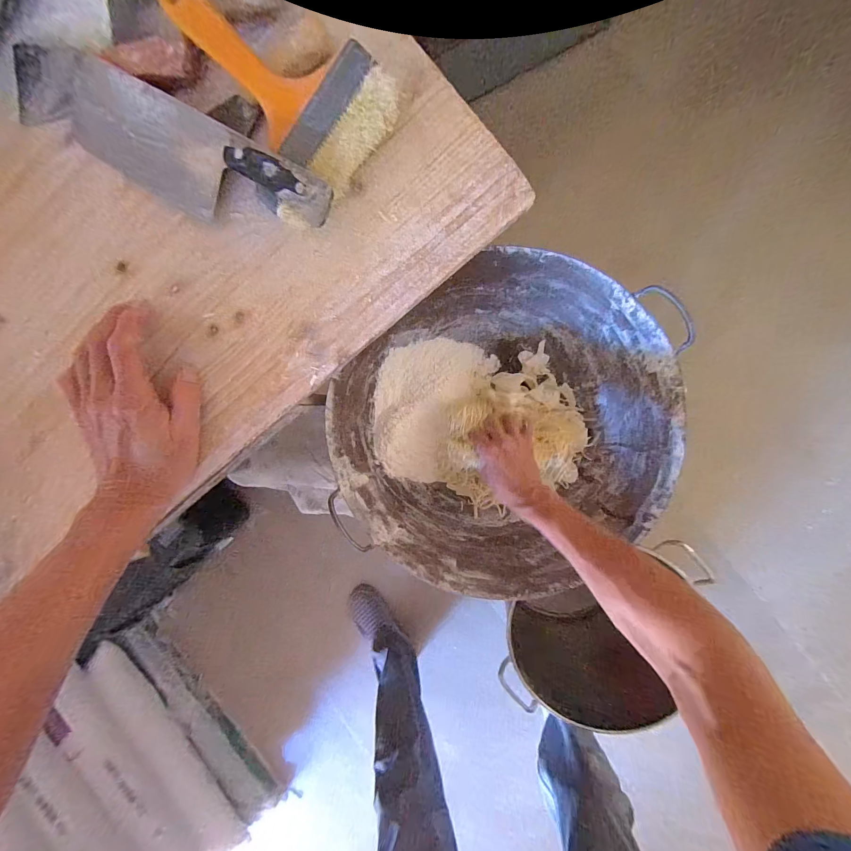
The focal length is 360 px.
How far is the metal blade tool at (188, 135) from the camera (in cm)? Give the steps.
Edges: (76, 86), (323, 224)
Actual span across the view ≈ 23.8 cm
Span in the image = sqrt((323 - 76)^2 + (224 - 86)^2) = 283 px
Depth = focal length * actual span / span in the image = 360 * 23.8 / 283 = 30.3 cm
